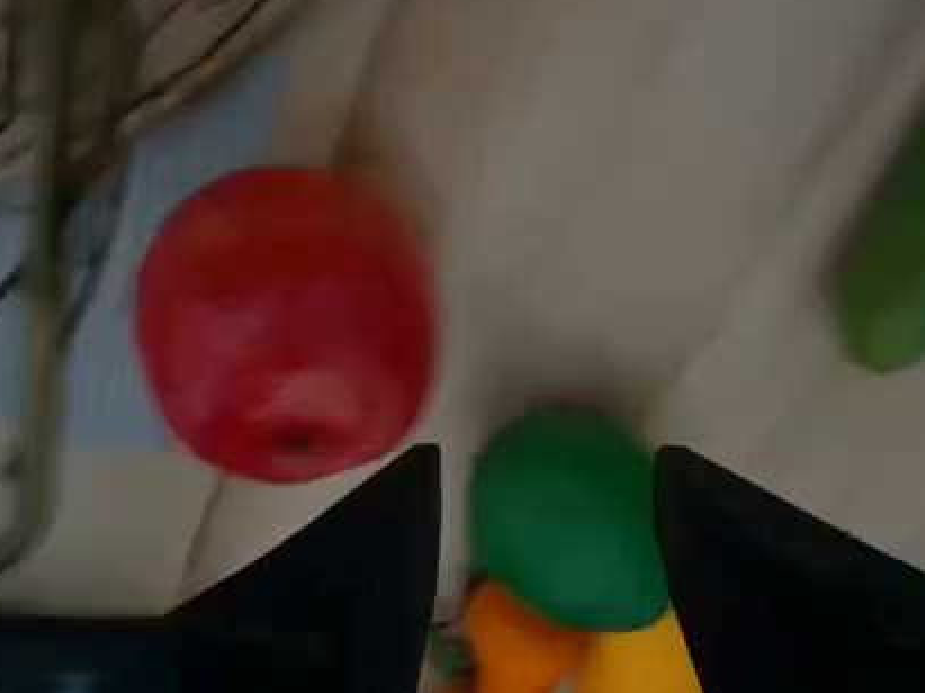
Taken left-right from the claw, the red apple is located 2.2 inches left.
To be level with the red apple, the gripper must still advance 2.4 inches.
